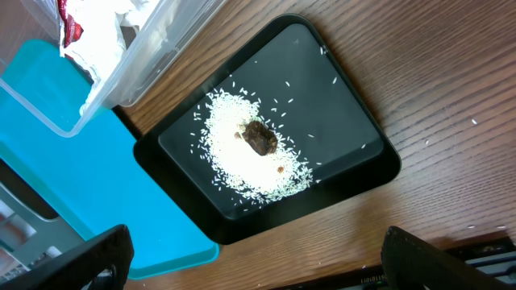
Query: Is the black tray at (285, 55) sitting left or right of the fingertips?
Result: Right.
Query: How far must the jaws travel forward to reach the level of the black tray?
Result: Approximately 204mm.
